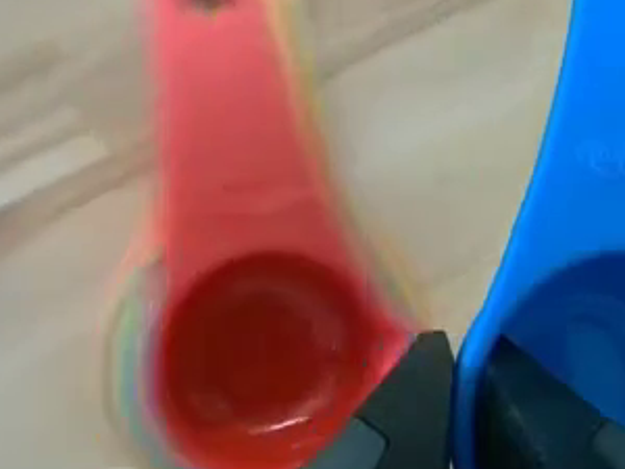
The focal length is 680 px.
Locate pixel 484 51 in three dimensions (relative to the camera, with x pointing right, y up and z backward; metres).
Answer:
(0.065, 0.069, -0.248)

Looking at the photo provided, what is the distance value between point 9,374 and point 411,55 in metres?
0.170

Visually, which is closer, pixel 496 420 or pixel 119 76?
pixel 496 420

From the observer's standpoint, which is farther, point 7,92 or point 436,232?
point 436,232

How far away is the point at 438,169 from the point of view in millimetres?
245

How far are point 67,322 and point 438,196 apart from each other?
5.18 inches

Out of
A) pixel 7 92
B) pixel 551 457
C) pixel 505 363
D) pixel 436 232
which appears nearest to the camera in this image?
pixel 551 457

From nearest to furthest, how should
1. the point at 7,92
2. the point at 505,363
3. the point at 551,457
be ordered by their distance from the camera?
the point at 551,457 → the point at 505,363 → the point at 7,92

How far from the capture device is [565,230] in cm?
9.3

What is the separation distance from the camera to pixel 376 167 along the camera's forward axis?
0.241 metres

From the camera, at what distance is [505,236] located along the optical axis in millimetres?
250

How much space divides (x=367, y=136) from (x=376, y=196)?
22mm

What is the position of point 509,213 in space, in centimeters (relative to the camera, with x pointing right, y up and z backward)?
(7.5, 0.8, -25.0)

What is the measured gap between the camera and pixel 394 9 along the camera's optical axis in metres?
0.242

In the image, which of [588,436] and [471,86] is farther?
[471,86]

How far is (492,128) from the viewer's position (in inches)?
9.80

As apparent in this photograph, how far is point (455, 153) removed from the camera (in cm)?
24.6

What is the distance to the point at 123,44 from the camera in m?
0.226

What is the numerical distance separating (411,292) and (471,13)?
0.106m

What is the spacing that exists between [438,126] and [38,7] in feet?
0.445

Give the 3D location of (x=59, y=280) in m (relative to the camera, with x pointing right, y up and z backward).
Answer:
(-0.078, -0.015, -0.224)

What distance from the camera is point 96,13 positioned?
0.225 metres

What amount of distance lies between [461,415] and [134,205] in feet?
0.532
